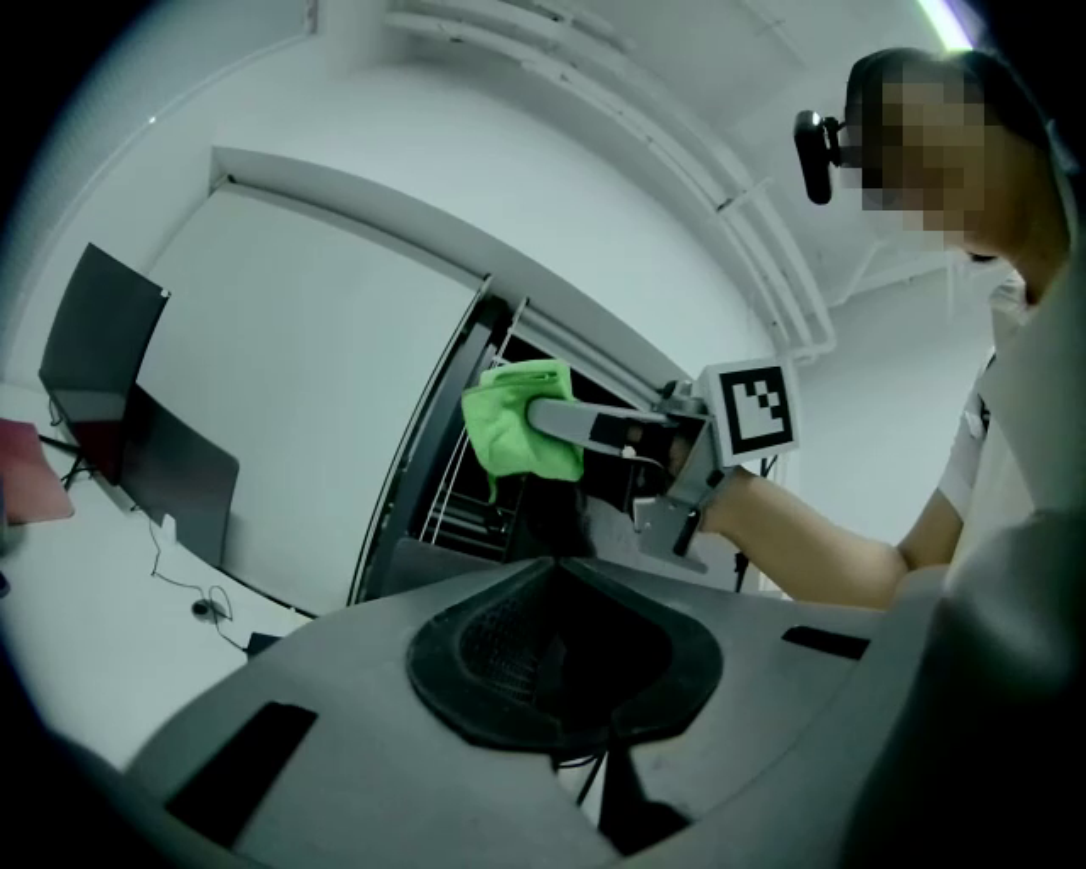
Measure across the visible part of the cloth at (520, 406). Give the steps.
Actual span ≈ 9.2 cm
Edge pixels: (511, 363), (536, 476)
Span in pixels = √((536 − 511)² + (476 − 363)²) = 116 px
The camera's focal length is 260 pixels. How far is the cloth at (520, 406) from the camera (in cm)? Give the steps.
Depth = focal length × actual span ÷ span in pixels = 260 × 9.2 ÷ 116 = 20.6 cm
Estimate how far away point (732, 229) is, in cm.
102.6
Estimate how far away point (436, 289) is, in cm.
68.9
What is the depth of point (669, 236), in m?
1.050
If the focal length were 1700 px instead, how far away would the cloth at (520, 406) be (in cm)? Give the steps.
Depth = focal length × actual span ÷ span in pixels = 1700 × 9.2 ÷ 116 = 134.8 cm
